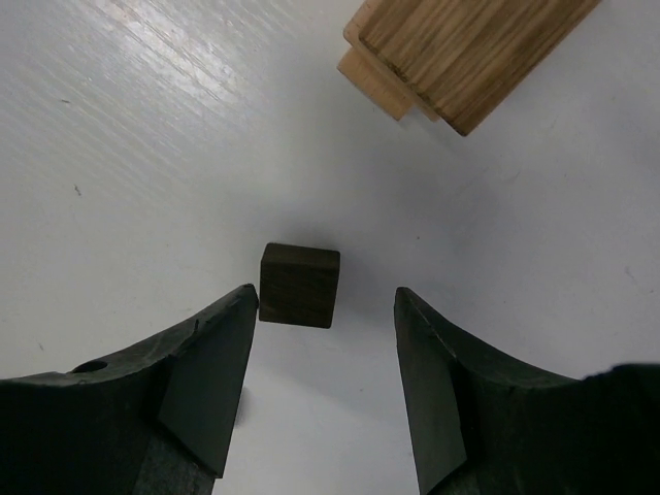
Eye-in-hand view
**If the dark brown cube near (299, 275) gets picked up only if it is not farther from the camera than the long brown wood block near (461, 54), does the dark brown cube near (299, 275) get picked up?**
no

**Suppose a laser rangefinder on the camera measures both. Which reflection returns later, the dark brown cube near (299, 275) or the long brown wood block near (461, 54)?**
the dark brown cube

**To push the dark brown cube near (299, 275) away from the long brown wood block near (461, 54), should I put my hand on the right or left side of the dark brown cube near (299, 275), as seen from the camera?**
right

**If this image were rotated a full 360 degrees, on which side of the long brown wood block near (461, 54) would the dark brown cube near (299, 275) be, left or right?**
left

